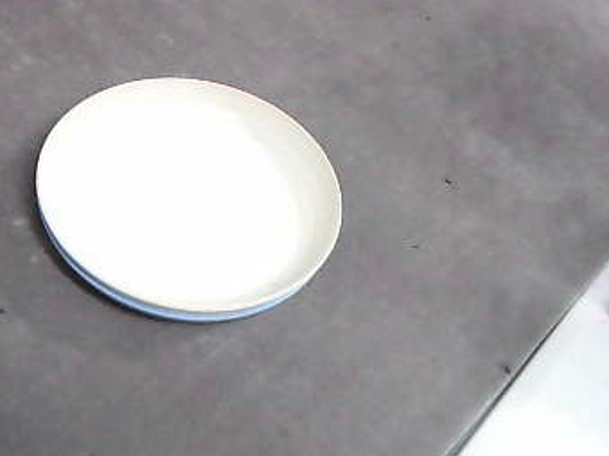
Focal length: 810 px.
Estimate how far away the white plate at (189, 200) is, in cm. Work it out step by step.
Real size ≈ 20.6 cm
Edge pixels: (38, 200), (340, 200)
Size in the image = 340 − 38 = 302 px
Distance = focal length × real size / size in the image = 810 × 20.6 / 302 = 55.3 cm
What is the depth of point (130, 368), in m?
0.496
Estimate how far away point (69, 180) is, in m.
0.541
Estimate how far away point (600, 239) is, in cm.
62.7
